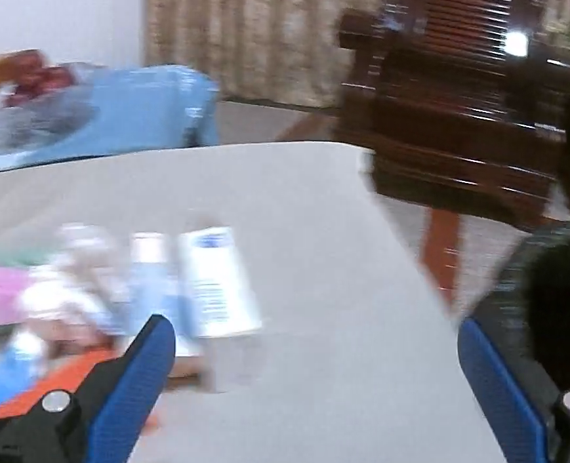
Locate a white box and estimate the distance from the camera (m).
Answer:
(220,284), 0.246 m

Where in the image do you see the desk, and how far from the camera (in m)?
[315,442], 0.213 m

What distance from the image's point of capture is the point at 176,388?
244 millimetres

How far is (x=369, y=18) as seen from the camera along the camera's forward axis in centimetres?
114.9

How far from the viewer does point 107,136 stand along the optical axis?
1.935 ft

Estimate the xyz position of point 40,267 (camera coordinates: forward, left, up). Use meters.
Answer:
(0.236, 0.166, -0.026)

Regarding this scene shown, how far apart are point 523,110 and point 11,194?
4.931ft

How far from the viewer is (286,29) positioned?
203.1 centimetres

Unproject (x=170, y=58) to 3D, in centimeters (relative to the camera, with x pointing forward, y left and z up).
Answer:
(233.6, 74.3, 108.6)

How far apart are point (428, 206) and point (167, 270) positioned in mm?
1267

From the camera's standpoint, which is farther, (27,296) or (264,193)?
(264,193)

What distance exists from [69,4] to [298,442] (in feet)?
7.429

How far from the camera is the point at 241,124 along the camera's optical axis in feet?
6.578

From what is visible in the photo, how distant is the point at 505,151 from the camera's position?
114.6cm

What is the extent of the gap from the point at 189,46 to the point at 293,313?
236.2cm

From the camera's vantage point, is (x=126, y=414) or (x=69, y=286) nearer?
(x=126, y=414)

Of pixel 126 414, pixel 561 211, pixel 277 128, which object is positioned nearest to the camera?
pixel 126 414

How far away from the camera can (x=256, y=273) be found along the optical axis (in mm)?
337

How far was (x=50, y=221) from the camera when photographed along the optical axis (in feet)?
1.302
